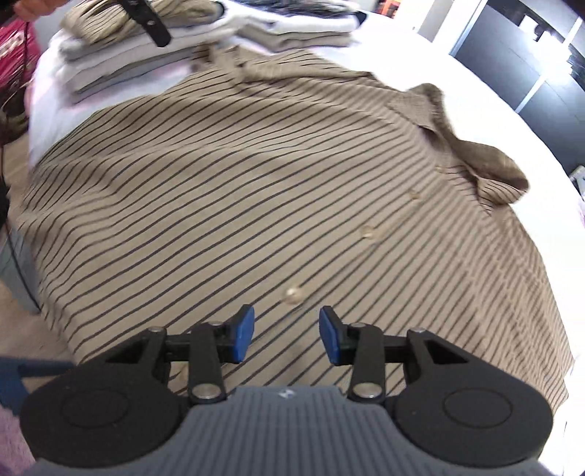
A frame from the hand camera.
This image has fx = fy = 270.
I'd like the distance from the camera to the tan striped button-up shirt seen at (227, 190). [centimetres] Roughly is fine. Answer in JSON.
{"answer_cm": 24}

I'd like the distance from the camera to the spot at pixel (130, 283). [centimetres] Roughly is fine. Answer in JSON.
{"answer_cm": 18}

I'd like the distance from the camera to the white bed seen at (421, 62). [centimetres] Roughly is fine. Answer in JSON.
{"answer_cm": 68}

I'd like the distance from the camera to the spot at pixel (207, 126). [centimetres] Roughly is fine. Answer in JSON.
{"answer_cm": 27}

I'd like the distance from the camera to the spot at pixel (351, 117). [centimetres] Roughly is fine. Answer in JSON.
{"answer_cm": 33}

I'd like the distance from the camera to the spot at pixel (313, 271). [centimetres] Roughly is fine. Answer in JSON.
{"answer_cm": 22}

